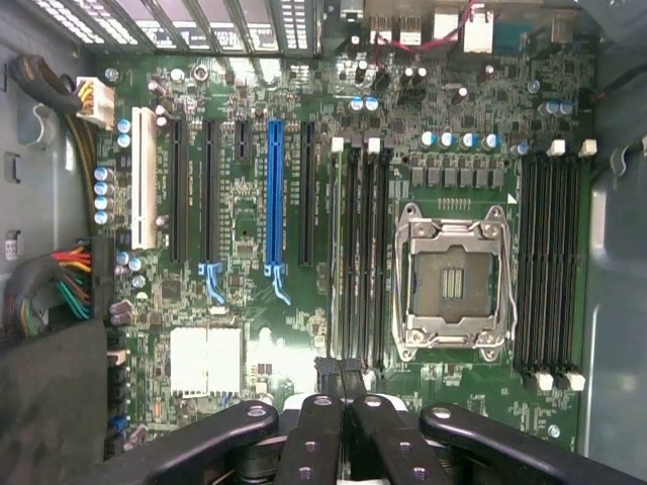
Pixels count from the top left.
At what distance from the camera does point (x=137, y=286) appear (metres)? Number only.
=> 0.257
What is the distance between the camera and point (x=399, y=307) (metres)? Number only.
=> 0.260
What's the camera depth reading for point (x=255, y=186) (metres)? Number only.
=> 0.257
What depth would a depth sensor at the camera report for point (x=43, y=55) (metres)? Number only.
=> 0.217
